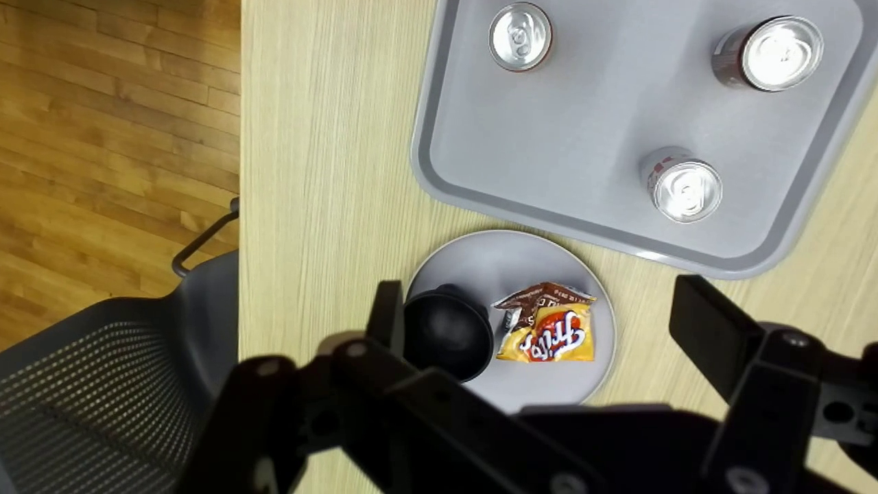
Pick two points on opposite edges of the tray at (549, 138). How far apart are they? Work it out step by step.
True size ≈ 42.5 cm
Edges: (413, 139), (846, 139)
Size in the image = 846 - 413 = 433 px
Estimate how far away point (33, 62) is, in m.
1.555
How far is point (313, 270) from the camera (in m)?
0.680
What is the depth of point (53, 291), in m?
1.836
